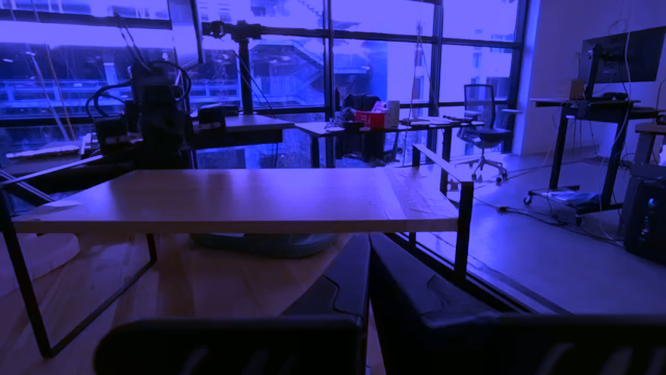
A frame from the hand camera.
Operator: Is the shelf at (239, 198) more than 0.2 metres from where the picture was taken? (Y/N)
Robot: Y
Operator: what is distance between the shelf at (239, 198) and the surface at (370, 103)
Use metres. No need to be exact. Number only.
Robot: 2.9
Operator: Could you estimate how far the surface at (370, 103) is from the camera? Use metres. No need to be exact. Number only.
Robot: 3.1
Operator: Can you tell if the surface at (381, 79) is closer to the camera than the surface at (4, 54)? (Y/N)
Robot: N
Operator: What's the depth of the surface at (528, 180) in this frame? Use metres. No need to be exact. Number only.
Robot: 4.0
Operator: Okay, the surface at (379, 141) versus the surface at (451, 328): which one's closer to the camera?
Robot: surface at (451, 328)
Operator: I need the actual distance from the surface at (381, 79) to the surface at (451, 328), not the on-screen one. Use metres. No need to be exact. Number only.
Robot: 4.5
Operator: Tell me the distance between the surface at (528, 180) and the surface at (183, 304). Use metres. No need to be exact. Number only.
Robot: 4.4
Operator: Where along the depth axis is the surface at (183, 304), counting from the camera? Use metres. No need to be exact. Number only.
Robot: 0.4
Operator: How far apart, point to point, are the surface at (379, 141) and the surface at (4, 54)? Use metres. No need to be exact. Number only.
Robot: 3.3
